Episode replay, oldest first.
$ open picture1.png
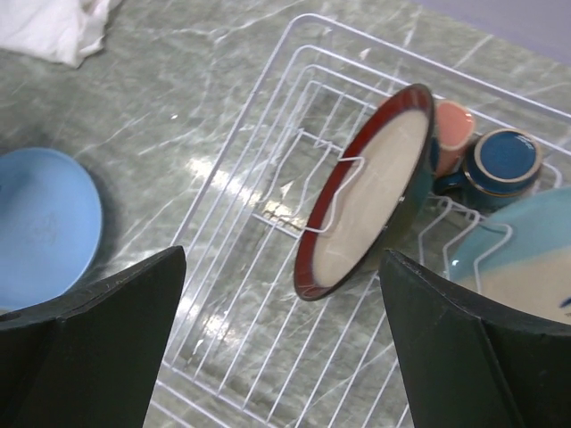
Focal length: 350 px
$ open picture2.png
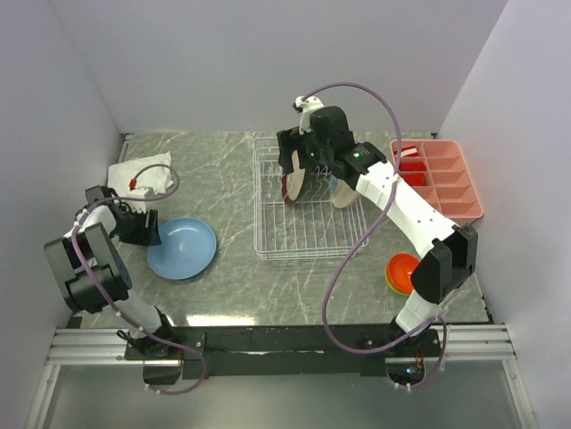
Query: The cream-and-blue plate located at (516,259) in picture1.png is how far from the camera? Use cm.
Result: ~29.6 cm
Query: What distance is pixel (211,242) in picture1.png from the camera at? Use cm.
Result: ~42.3 cm
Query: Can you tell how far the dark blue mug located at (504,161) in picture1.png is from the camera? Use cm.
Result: ~29.8 cm
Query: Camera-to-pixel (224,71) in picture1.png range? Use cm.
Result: ~45.5 cm
